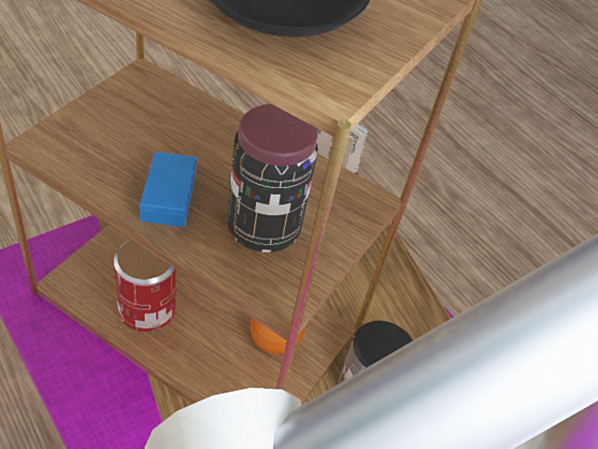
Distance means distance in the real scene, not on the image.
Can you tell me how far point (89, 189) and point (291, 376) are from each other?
35.1 centimetres

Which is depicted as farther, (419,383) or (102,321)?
(102,321)

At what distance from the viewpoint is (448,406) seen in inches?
13.44

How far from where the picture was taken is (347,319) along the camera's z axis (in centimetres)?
98.0

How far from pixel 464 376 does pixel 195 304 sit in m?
0.639

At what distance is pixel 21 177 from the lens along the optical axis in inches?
87.02

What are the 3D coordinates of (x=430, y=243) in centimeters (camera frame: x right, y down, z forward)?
(41.4, 6.1, 226.5)

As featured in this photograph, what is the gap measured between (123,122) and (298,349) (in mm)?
362

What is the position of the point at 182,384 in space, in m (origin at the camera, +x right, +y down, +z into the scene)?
(-0.142, 0.195, 0.864)

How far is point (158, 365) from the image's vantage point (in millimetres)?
877

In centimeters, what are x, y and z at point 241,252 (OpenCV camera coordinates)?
(-5.6, 2.7, 69.5)

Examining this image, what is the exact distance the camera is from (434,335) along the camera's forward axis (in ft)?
1.215

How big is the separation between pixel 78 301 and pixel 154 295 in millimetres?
139

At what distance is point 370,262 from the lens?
3.456ft

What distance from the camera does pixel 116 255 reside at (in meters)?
0.844

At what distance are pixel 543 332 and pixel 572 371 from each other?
0.022 metres

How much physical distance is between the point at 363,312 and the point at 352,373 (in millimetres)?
106

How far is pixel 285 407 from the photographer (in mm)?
381

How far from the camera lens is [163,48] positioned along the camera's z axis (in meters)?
2.754
